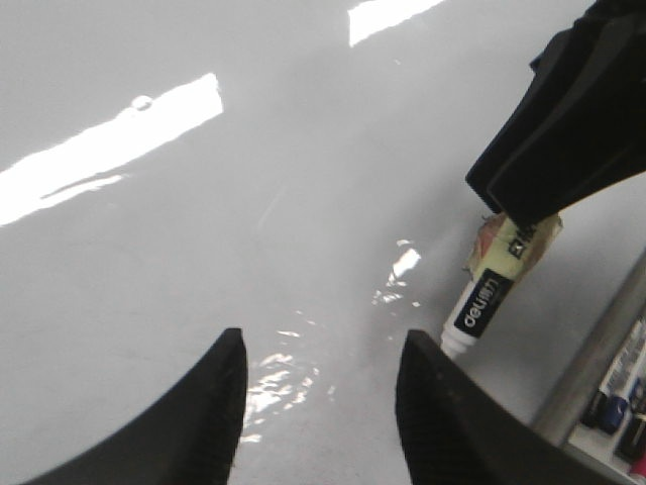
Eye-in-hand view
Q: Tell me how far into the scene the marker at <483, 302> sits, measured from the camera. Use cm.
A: 19.3 cm
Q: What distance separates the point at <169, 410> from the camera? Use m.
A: 0.077 m
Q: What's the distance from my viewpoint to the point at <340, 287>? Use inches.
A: 9.7 in
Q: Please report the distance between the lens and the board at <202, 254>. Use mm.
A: 222 mm
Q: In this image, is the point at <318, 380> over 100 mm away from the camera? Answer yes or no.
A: yes
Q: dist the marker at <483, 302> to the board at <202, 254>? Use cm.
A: 12.1 cm
